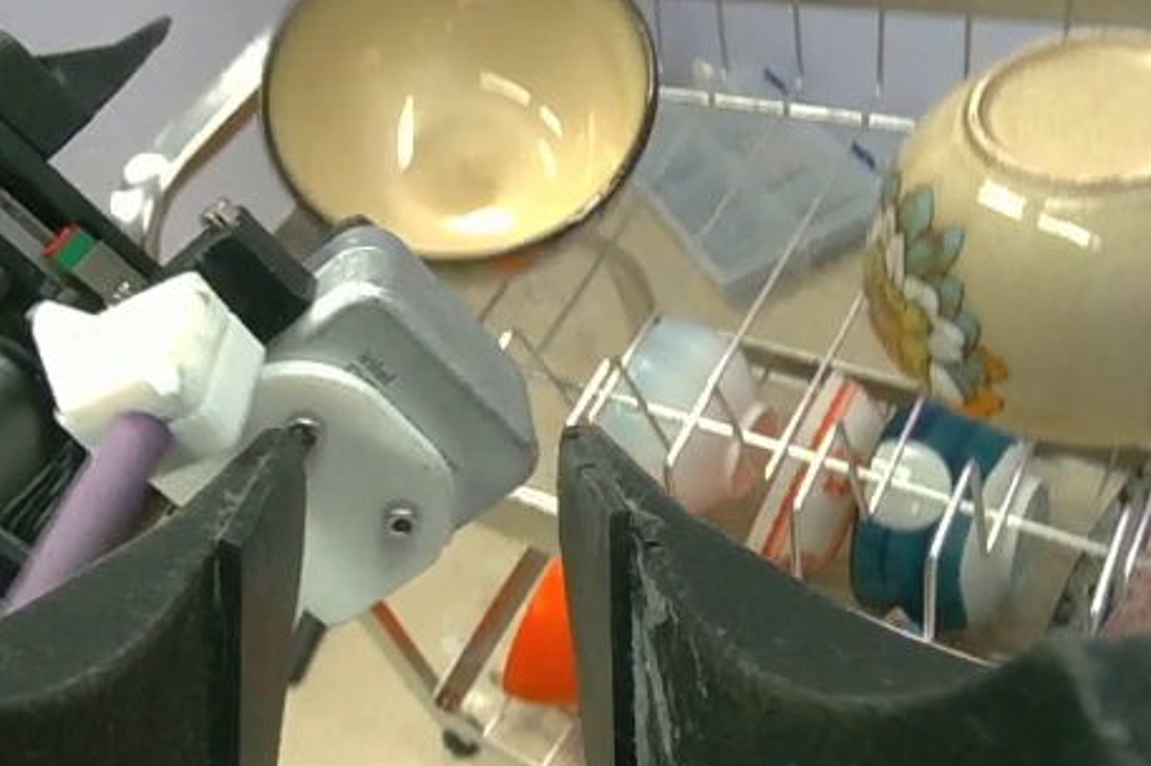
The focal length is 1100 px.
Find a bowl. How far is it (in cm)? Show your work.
Pixel: (464, 76)
Endpoints: (263, 90), (656, 90)
Size in pixels = 656 - 263 = 393 px
True size ≈ 12.9 cm
Distance from the camera = focal length × true size / size in pixels = 1100 × 12.9 / 393 = 36.1 cm
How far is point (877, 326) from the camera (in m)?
0.31
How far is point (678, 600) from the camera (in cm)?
8.6
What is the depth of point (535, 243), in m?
0.35
